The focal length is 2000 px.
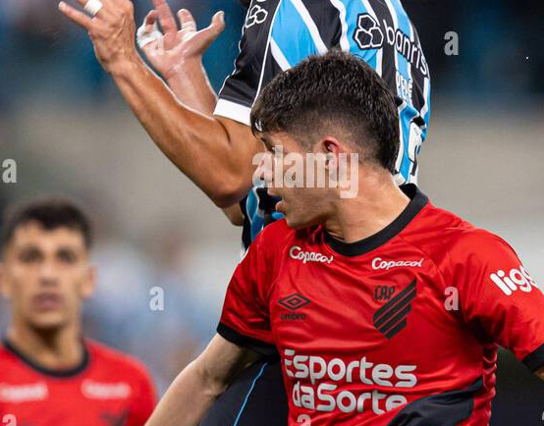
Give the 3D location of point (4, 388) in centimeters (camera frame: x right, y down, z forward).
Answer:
(-91, 60, 684)

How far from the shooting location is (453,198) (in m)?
10.1

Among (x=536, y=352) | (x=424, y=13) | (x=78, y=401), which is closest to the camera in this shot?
(x=536, y=352)

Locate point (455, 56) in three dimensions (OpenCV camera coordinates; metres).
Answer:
(0.92, -0.78, 9.99)

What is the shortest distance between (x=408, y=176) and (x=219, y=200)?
52 cm

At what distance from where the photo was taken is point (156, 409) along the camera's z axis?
545cm

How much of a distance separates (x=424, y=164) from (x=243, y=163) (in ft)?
15.9

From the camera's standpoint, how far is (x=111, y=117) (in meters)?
10.6

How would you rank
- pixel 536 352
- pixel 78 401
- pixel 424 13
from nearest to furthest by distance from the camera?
1. pixel 536 352
2. pixel 78 401
3. pixel 424 13

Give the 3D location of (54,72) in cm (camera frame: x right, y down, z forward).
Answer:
(-115, -75, 1062)

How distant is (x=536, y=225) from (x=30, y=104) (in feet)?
9.05

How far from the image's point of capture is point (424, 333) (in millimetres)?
4873

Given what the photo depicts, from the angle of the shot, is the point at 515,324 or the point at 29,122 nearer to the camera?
the point at 515,324

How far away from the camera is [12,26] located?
1089 centimetres

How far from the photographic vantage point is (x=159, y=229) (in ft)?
33.6

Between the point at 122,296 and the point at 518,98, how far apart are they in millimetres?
2251

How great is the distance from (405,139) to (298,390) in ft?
2.90

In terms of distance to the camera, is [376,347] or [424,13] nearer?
[376,347]

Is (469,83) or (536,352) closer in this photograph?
(536,352)

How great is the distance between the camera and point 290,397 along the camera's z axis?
5.09 meters

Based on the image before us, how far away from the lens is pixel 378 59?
547cm

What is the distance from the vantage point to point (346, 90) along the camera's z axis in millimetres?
4983

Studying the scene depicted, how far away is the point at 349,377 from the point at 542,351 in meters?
0.49
